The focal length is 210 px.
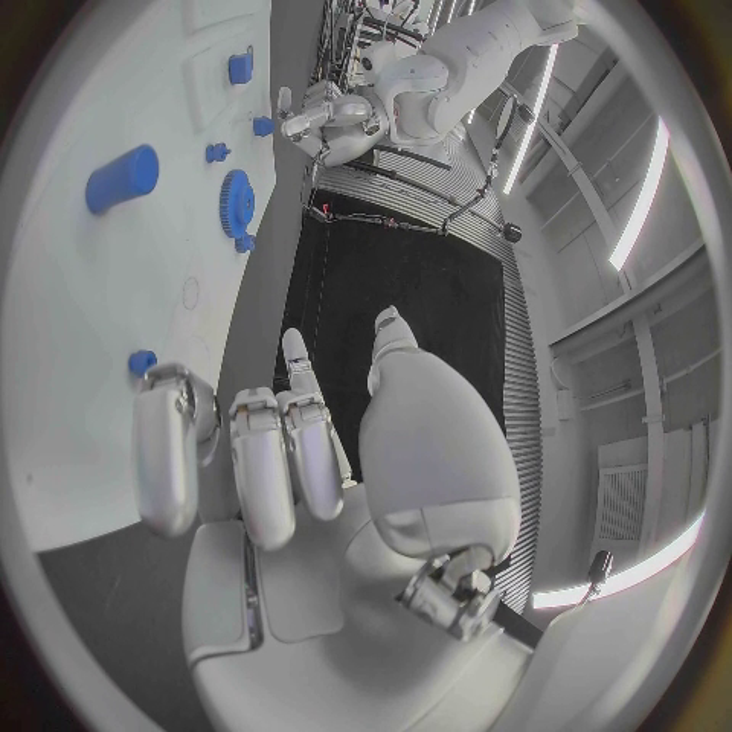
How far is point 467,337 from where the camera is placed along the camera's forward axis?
111.0 cm

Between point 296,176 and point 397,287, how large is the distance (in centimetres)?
69.3

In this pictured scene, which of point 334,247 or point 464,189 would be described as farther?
point 464,189

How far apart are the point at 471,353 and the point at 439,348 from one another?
0.243 metres

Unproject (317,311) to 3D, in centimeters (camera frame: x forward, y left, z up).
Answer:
(90.5, 18.8, 19.5)

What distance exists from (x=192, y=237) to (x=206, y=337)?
0.083 m

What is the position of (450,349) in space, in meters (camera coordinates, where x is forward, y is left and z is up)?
(1.067, -0.502, 0.070)

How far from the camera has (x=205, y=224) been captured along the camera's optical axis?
138 millimetres

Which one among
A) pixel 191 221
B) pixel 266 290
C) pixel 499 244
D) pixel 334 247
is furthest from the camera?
pixel 499 244

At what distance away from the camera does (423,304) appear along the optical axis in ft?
3.449

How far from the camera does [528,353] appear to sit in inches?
53.37

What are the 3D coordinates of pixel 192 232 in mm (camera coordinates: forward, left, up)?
(124, 138, 88)

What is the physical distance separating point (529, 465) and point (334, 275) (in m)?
1.761

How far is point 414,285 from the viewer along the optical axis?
41.25 inches

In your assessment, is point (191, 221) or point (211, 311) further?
point (211, 311)

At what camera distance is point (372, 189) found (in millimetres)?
1085

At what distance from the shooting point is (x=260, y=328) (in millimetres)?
368

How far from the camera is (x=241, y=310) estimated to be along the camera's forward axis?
26.5 centimetres

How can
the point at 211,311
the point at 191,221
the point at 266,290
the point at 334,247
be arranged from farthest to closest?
the point at 334,247
the point at 266,290
the point at 211,311
the point at 191,221

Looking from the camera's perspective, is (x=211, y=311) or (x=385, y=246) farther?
(x=385, y=246)

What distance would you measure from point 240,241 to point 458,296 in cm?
119.5

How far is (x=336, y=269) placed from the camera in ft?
3.113

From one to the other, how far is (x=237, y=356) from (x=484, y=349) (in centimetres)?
129.5
